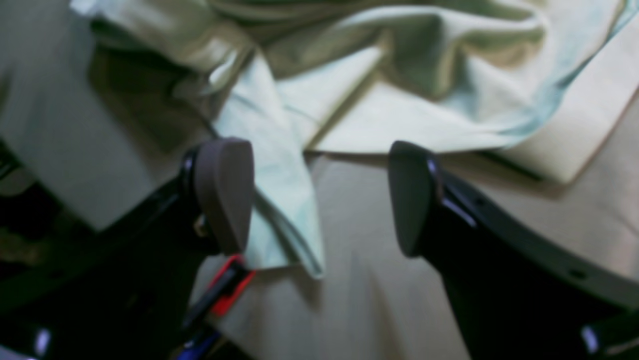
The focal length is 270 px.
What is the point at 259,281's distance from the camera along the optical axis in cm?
15.8

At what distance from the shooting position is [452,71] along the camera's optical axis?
168 mm

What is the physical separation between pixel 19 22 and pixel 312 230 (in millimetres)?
264

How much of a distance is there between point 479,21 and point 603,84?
0.097 meters

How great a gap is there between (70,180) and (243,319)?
139 mm

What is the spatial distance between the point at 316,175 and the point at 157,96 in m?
0.118

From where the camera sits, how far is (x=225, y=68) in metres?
0.168

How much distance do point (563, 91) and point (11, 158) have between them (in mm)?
356

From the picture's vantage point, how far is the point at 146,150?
17.2cm

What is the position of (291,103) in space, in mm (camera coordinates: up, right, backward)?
(47, -18, -168)

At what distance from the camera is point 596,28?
0.580ft

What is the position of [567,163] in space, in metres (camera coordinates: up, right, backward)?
(0.010, 0.148, -0.162)

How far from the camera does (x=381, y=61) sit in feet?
0.561

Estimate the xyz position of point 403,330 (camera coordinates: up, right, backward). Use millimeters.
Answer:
(-83, 45, -150)

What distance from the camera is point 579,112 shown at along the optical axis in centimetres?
16.8

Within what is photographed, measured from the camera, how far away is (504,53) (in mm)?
170

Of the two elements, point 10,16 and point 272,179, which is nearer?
point 272,179

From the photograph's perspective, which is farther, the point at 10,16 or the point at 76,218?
the point at 10,16

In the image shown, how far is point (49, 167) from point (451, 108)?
256mm

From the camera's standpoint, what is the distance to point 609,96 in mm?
169
